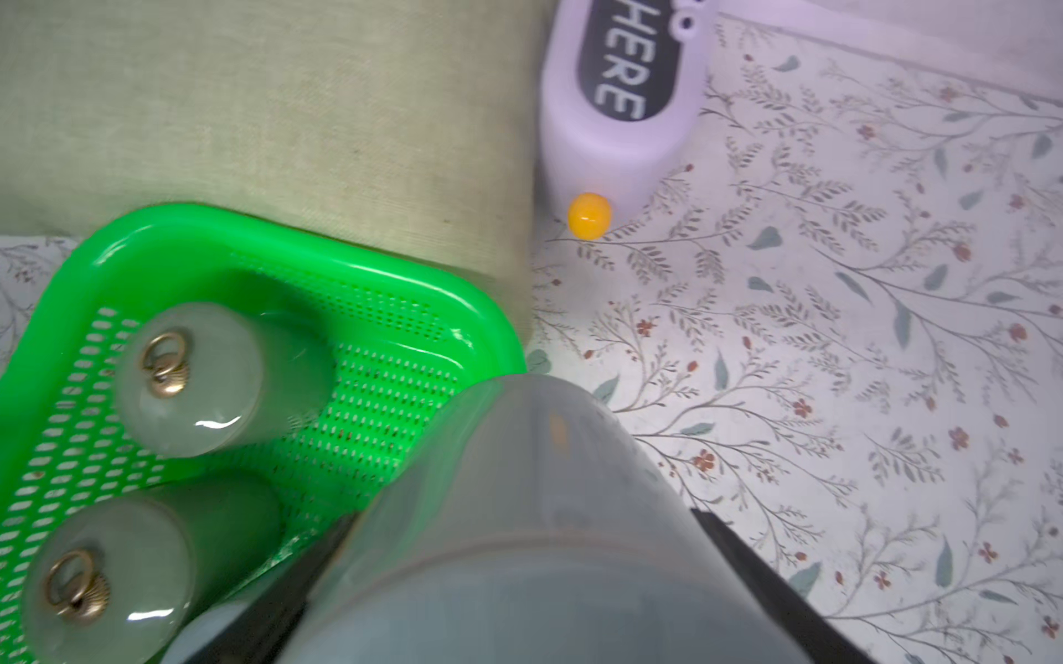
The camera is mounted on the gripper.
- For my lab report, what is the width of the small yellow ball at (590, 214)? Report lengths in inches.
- 1.2 inches
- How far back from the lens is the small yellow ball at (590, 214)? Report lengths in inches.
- 9.9 inches
